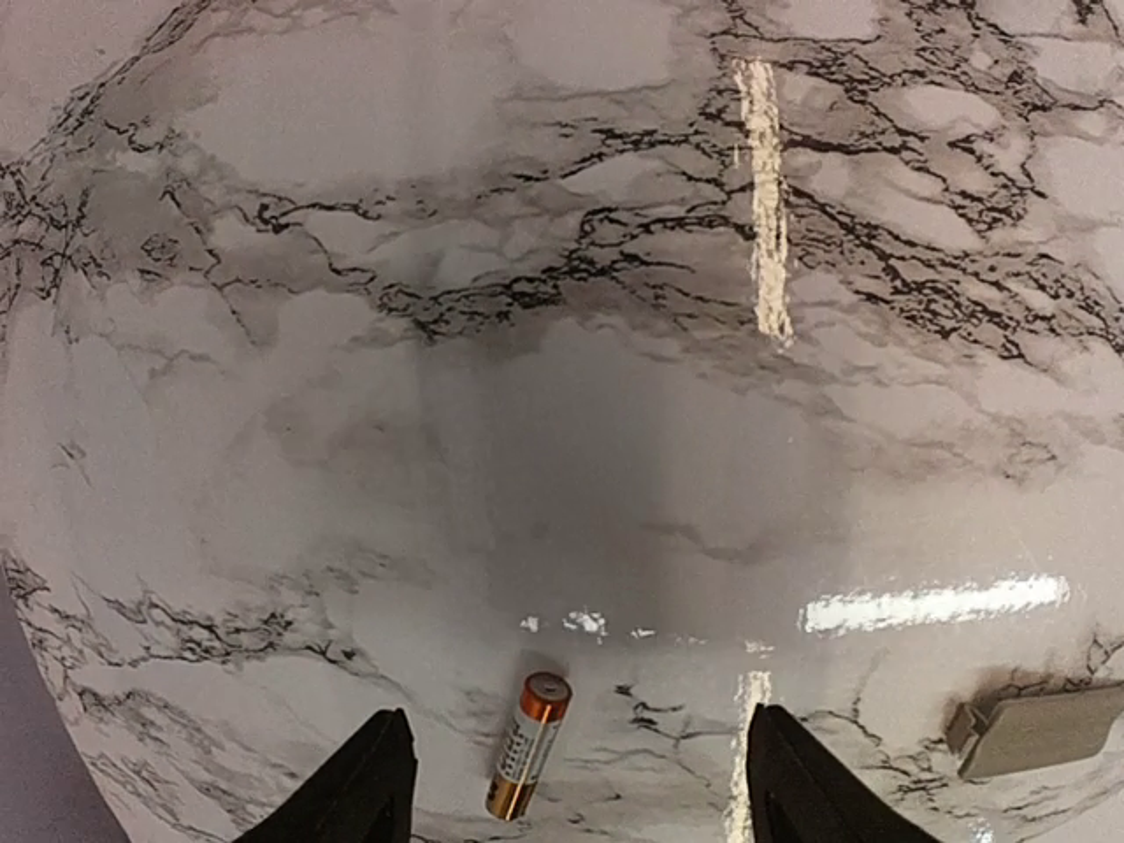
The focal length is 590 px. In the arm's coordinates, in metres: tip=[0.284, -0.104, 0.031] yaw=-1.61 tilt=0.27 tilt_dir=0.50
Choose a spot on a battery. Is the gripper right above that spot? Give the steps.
Battery: at (536, 720)
Spot straight below the gripper: (596, 662)
Offset right in the picture ≈ -0.013 m
Offset up in the picture ≈ -0.012 m
Picture right, in the arm's axes = (cos(yaw), sin(yaw)) = (cos(-1.61), sin(-1.61)) = (-0.039, -0.999)
Picture up, in the arm's axes = (-sin(yaw), cos(yaw)) = (0.999, -0.039)
Move = offset right × picture right + offset up × picture up = -0.013 × (-0.039, -0.999) + (-0.012) × (0.999, -0.039) = (-0.011, 0.013) m
Goal = tip + move = (0.284, -0.104) + (-0.011, 0.013) = (0.273, -0.091) m
Length of the move = √((-0.011)² + 0.013²) = 0.017 m
Lined up (within 0.02 m)? 0.017 < 0.02, so yes
